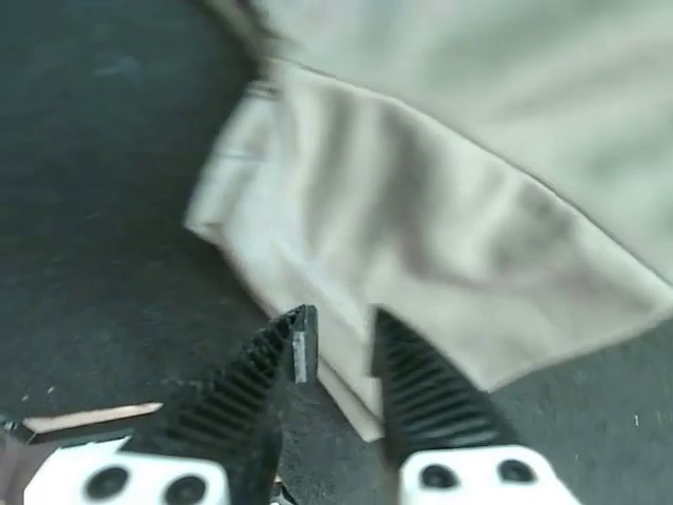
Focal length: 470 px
Prompt: What is the depth value of the spot at pixel (227, 56)? No need to be exact. Answer in a sentence.
Response: Relative to the camera, the spot at pixel (227, 56) sits at a depth of 5 inches.

Prompt: Camera distance of the spot at pixel (149, 183)? No need to be exact. Answer in a sentence.
Response: The spot at pixel (149, 183) has a depth from the camera of 6 inches.

Prompt: What is the distance between the camera and the spot at pixel (620, 156)? No need to be exact. Answer in a sentence.
Response: The depth at the spot at pixel (620, 156) is 5 inches.

Prompt: Find the distance between the spot at pixel (620, 156) and the spot at pixel (507, 447). No need to be exact. Answer in a sentence.
Response: The spot at pixel (620, 156) and the spot at pixel (507, 447) sit about 4 inches from each other.

Prompt: checking depth order, the spot at pixel (507, 447) or the spot at pixel (353, 135) nearer the camera? Answer in a sentence.
Response: The spot at pixel (507, 447) and the spot at pixel (353, 135) differ in depth, and the closer of them is the spot at pixel (507, 447).

Prompt: Give the 3D distance separating the spot at pixel (383, 192) and the spot at pixel (227, 56). No need to be exact. Answer in a sentence.
Response: Taking depth into account, the spot at pixel (383, 192) and the spot at pixel (227, 56) are 2 inches apart.

